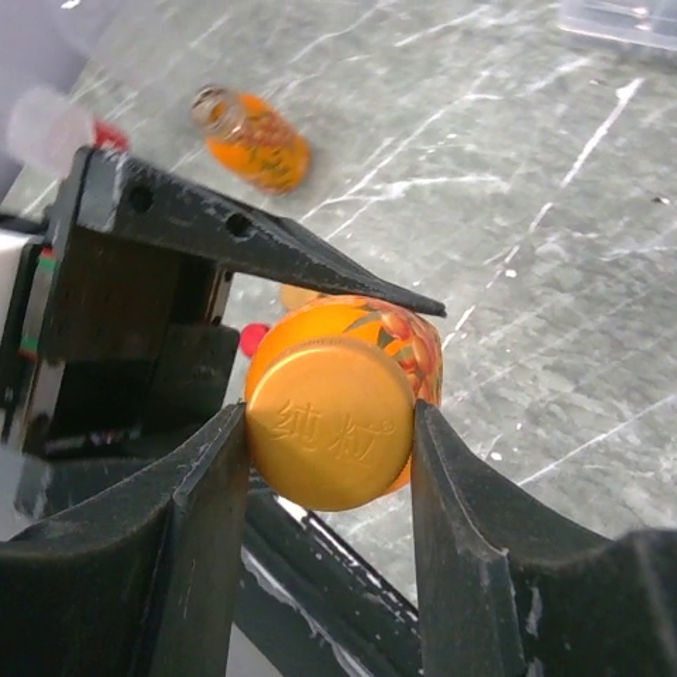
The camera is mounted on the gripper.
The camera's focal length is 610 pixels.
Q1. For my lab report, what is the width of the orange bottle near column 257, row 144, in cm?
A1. 6.0

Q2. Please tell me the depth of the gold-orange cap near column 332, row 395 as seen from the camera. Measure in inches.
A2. 5.3

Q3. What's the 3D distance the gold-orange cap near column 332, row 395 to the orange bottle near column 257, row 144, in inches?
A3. 15.4

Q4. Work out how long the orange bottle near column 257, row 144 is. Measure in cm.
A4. 11.4

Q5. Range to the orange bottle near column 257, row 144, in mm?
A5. 483

